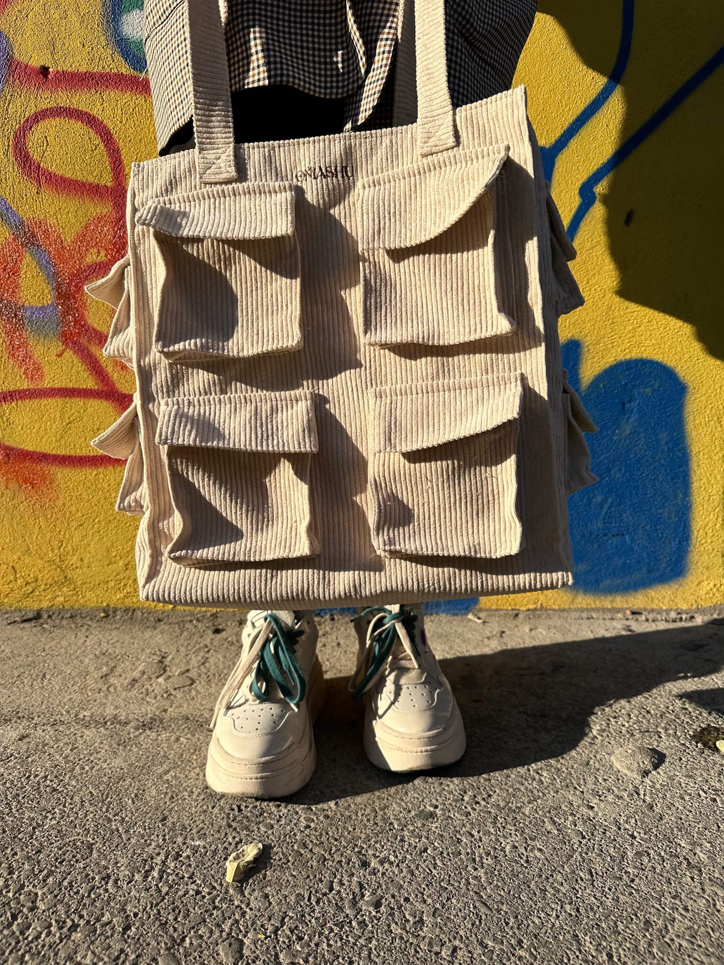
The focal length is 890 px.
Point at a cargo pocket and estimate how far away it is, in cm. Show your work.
Position in the image: (433, 252)
Endpoints: (424, 343), (445, 155)
Span in pixels = √((445 − 424)² + (343 − 155)²) = 189 px
True span ≈ 16.7 cm
Depth = focal length × true span ÷ span in pixels = 890 × 16.7 ÷ 189 = 78.6 cm
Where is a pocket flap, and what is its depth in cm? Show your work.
Position in the image: (239, 422)
Endpoints: (158, 422), (315, 422)
Span in pixels = 315 − 158 = 157 px
True span ≈ 13.9 cm
Depth = focal length × true span ÷ span in pixels = 890 × 13.9 ÷ 157 = 78.8 cm
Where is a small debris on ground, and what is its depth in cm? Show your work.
Position in the image: (636, 759)
Endpoints: (611, 761), (663, 759)
Span in pixels = √((663 − 611)² + (761 − 759)²) = 52 px
True span ≈ 5.1 cm
Depth = focal length × true span ÷ span in pixels = 890 × 5.1 ÷ 52 = 87.3 cm
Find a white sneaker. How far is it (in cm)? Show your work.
Position in the image: (268, 708)
Endpoints: (249, 795), (290, 610)
Span in pixels = √((290 − 249)² + (795 − 610)²) = 189 px
True span ≈ 18.3 cm
Depth = focal length × true span ÷ span in pixels = 890 × 18.3 ÷ 189 = 86.2 cm
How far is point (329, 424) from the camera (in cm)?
81.3
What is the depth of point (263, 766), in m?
0.816
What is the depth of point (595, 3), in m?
1.192
